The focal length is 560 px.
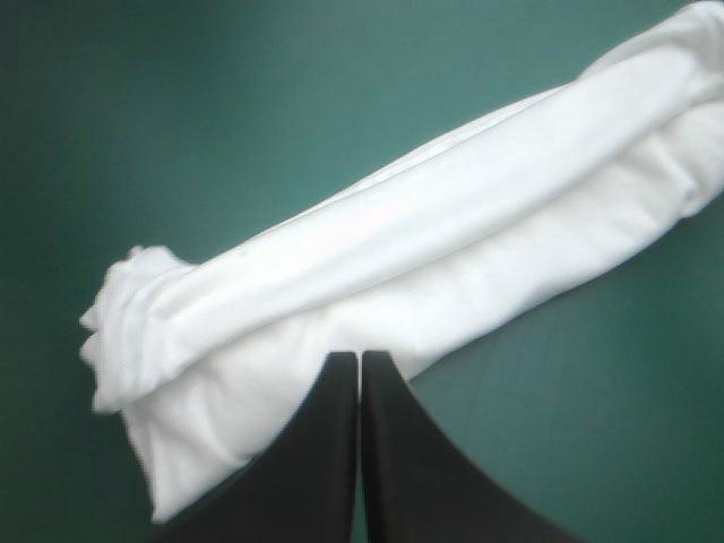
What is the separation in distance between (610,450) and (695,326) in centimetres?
9.3

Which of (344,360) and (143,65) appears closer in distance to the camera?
(344,360)

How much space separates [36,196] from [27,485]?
16.9cm

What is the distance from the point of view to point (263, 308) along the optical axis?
11.44 inches

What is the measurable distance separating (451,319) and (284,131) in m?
0.170

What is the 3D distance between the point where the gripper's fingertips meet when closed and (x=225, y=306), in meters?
0.184

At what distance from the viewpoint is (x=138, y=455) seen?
0.297 metres

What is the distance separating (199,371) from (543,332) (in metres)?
0.196

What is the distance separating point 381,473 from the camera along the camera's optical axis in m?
0.074

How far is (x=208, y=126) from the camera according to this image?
0.375 m

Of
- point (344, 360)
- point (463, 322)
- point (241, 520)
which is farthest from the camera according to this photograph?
point (463, 322)

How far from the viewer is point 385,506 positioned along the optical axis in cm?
6.6

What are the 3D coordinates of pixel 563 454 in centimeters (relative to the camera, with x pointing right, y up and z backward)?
(11.2, -11.4, -30.6)

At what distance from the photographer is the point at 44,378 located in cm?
31.4

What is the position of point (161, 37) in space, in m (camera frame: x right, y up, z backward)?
(-0.139, 0.146, -0.399)

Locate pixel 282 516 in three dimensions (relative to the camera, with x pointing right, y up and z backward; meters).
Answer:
(-0.008, -0.030, -0.063)

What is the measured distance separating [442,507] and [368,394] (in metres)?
0.033

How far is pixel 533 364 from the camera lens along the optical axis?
1.063ft

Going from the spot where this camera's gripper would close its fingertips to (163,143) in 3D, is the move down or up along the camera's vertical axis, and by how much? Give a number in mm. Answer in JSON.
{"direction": "up", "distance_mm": 98}

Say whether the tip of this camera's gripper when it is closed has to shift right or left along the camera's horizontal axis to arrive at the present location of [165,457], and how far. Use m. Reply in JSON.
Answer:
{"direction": "left", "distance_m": 0.101}

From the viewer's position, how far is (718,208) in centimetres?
35.8

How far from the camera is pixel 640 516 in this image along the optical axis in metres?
0.296

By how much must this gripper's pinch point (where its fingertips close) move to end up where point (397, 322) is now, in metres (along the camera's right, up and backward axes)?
(0.020, -0.011, -0.179)

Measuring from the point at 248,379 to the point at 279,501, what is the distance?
0.749 ft

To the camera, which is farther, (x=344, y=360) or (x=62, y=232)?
(x=62, y=232)

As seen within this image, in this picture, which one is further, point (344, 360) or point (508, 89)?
point (508, 89)

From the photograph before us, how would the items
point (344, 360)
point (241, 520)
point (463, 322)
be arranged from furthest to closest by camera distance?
point (463, 322)
point (344, 360)
point (241, 520)
